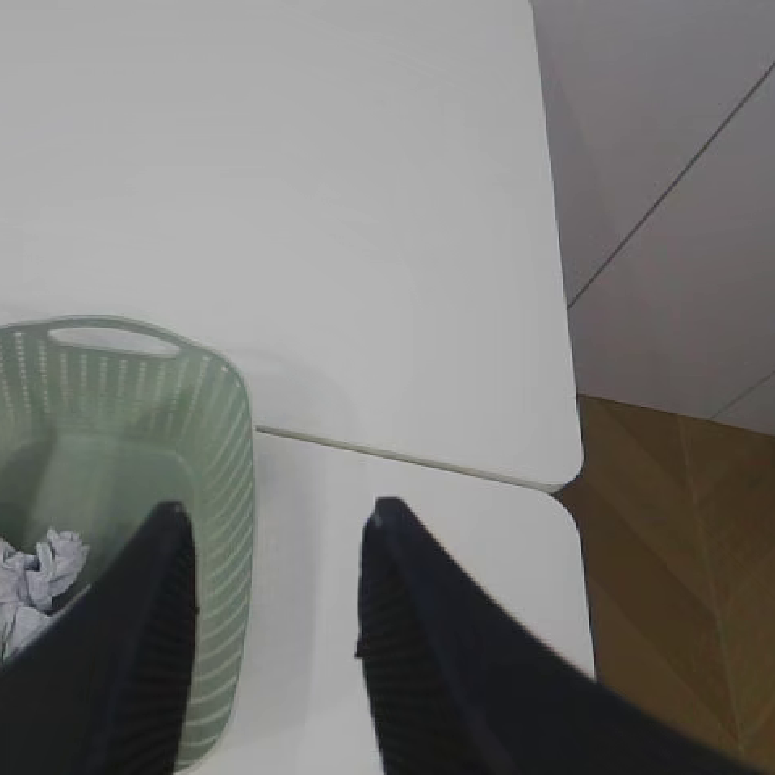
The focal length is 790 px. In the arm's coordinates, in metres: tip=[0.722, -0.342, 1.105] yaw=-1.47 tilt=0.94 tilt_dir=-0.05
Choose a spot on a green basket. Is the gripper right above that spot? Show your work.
Green basket: at (223, 469)
Going straight down, the gripper lands at: (138, 715)
Error right in the picture ≈ 0.036 m
Error up in the picture ≈ 0.121 m
Picture right, in the arm's axes = (cos(yaw), sin(yaw)) = (cos(-1.47), sin(-1.47)) = (0.101, -0.995)
Picture up, in the arm's axes = (-sin(yaw), cos(yaw)) = (0.995, 0.101)
Move = error right · picture right + error up · picture up = 0.036 · (0.101, -0.995) + 0.121 · (0.995, 0.101) = (0.124, -0.024) m
Target = tip + move = (0.722, -0.342) + (0.124, -0.024) = (0.846, -0.366) m
Length of the move = √(0.124² + (-0.024)²) = 0.126 m
Lined up (within 0.02 m)? 0.126 ≥ 0.02, so no
